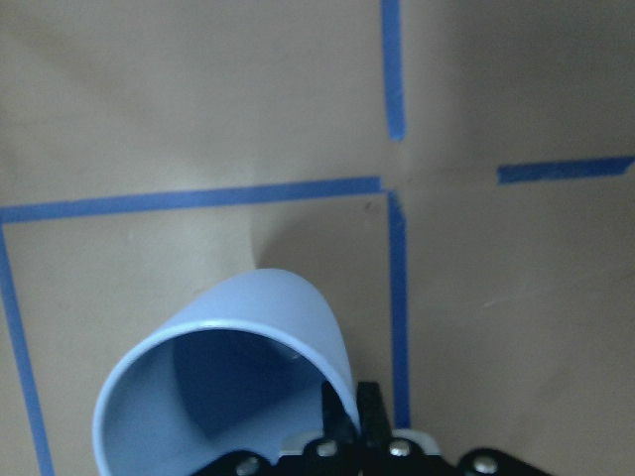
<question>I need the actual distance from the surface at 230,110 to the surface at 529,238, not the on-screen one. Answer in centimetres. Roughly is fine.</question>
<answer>18 centimetres</answer>
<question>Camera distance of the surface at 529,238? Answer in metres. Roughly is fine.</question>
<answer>0.26 metres</answer>
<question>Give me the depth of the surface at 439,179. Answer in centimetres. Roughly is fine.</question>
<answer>25 centimetres</answer>
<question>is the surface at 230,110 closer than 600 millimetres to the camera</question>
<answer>yep</answer>
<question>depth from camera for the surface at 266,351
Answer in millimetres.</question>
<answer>250 millimetres</answer>
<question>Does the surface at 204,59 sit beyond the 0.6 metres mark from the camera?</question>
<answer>nope</answer>
